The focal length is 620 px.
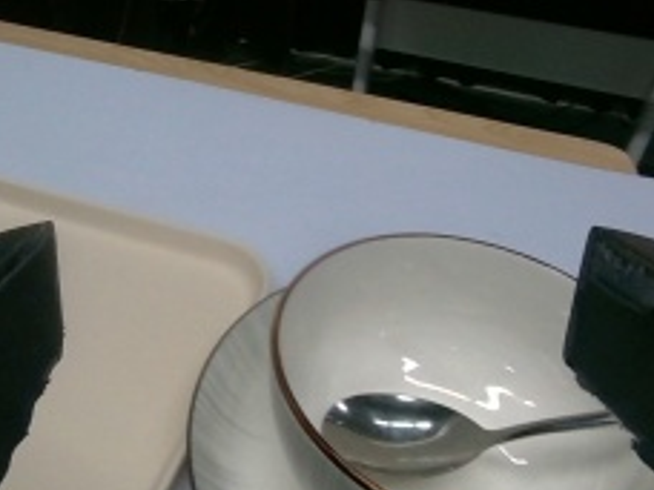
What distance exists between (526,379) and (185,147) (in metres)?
0.271

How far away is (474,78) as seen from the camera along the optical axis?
217.9 cm

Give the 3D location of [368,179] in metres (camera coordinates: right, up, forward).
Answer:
(0.026, 0.043, 0.410)

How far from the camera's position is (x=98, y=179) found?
0.365 metres

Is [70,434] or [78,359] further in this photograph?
[78,359]

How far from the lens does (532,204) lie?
411 millimetres

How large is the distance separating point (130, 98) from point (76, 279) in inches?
8.63

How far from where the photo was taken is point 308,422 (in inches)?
6.18

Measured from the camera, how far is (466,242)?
0.743 feet

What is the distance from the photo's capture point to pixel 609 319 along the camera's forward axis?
89 millimetres

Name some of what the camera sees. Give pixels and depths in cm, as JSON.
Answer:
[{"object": "bowl", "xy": [446, 359], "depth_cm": 23.1}]

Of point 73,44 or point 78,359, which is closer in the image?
point 78,359

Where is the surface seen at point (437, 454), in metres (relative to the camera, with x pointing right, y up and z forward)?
(0.037, -0.073, 0.224)

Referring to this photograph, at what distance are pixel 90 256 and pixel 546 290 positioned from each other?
0.690 ft

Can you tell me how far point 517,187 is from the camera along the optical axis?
42.7 cm

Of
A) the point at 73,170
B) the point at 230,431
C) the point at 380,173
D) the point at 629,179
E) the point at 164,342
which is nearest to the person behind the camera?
the point at 230,431

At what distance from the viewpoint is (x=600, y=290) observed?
9.1cm

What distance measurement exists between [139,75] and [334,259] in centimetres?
35.7
